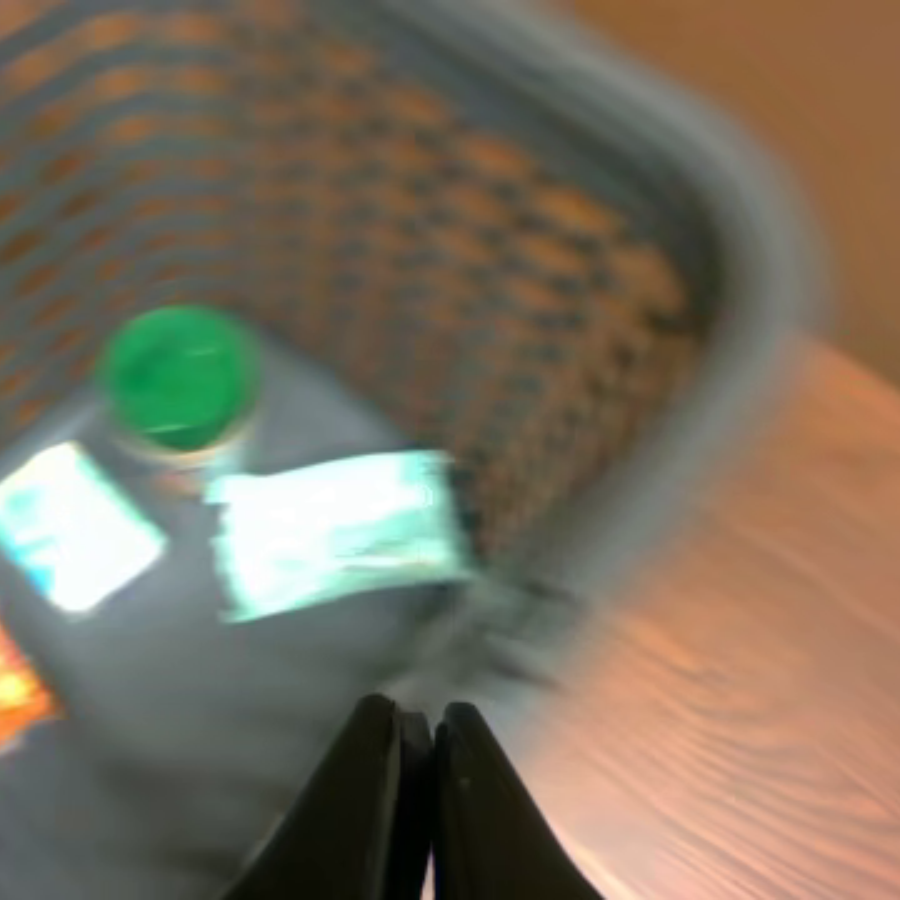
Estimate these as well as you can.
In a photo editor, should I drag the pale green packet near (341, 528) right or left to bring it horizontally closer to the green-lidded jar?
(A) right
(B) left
B
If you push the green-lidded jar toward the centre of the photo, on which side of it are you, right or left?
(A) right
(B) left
B
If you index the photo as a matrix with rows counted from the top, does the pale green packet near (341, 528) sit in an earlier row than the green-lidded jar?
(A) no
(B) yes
A
